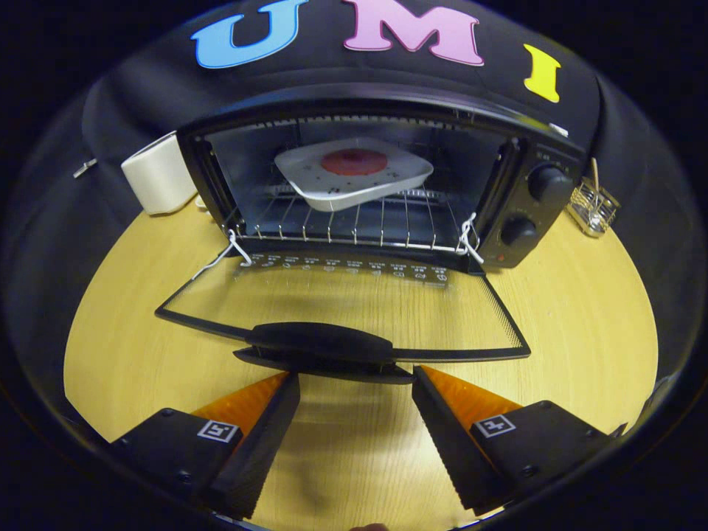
Operator: What margin of depth does pixel (x=403, y=332) have over the black toaster oven at (x=534, y=200)? I need it in meters. Reply in plain English.
Robot: The range offset of pixel (x=403, y=332) beyond the black toaster oven at (x=534, y=200) is 0.059 m.
Operator: Could you estimate how far pixel (x=244, y=369) is from the camera? I need it in meters. Reply in plain English.
Robot: From where the picture was taken, pixel (x=244, y=369) is about 0.191 m away.
Operator: What depth does the camera see the white square plate at (x=350, y=181) at? I need it in meters. Reply in plain English.
Robot: From where the picture was taken, the white square plate at (x=350, y=181) is about 0.216 m away.
Operator: Quick one: depth of pixel (x=245, y=114)? I need it in meters. Reply in plain English.
Robot: In camera coordinates, pixel (x=245, y=114) has a depth of 0.120 m.
Operator: Could you check which is nearer to the camera, pixel (x=435, y=275) or pixel (x=286, y=379)? Reply in plain English.
Robot: From the camera's viewpoint, the closer of pixel (x=435, y=275) and pixel (x=286, y=379) is pixel (x=286, y=379).
Operator: Which one's further back, pixel (x=181, y=262) or pixel (x=528, y=181)? Reply in plain English.
Robot: Seen from the camera, of pixel (x=181, y=262) and pixel (x=528, y=181) the further one is pixel (x=181, y=262).
Operator: How far would I have to move to get from the white square plate at (x=350, y=181) to the black toaster oven at (x=534, y=200) in a straight line? I need it in meters. Reply in plain English.
Robot: Straight-line distance, the white square plate at (x=350, y=181) to the black toaster oven at (x=534, y=200): 0.169 m.
